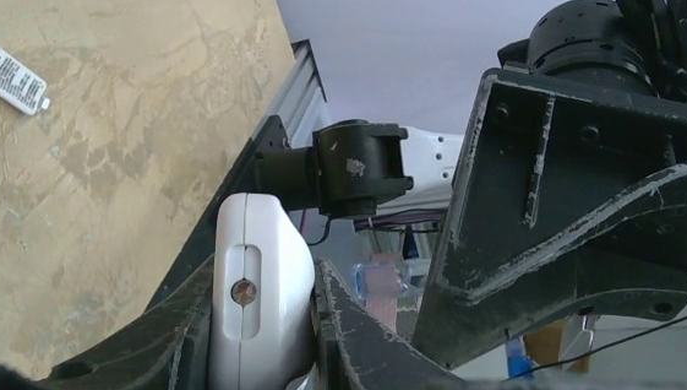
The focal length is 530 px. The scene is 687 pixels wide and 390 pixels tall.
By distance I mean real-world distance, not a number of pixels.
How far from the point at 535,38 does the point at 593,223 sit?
0.450 ft

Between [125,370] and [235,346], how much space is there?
1.8 cm

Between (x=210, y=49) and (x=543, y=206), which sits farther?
(x=210, y=49)

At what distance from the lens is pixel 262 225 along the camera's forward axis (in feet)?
0.356

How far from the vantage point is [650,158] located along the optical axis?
189 mm

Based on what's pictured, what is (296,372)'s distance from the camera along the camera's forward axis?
0.072 metres

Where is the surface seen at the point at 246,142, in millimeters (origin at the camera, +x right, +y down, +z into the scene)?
(-100, -54, 534)

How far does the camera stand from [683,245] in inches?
8.12

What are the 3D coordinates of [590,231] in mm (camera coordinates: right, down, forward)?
(77, 11, 171)

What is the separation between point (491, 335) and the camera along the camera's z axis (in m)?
0.187

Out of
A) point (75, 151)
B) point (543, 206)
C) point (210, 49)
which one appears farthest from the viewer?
point (210, 49)

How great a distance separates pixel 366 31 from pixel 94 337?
56.5 centimetres

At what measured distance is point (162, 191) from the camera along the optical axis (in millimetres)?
385

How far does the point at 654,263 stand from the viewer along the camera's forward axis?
21.3 cm

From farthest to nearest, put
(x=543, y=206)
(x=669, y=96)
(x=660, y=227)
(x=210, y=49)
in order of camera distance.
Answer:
(x=210, y=49) > (x=669, y=96) > (x=660, y=227) > (x=543, y=206)

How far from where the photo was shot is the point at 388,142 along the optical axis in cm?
48.6

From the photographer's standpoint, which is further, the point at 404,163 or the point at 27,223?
the point at 404,163

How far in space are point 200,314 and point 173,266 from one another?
30.8 centimetres

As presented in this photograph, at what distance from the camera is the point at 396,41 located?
2.429 ft

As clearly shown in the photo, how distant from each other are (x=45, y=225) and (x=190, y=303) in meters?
0.223

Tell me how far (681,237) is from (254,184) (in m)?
0.382

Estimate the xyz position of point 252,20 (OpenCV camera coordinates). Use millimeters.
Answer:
(-104, -198, 586)

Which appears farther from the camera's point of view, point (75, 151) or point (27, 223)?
point (75, 151)
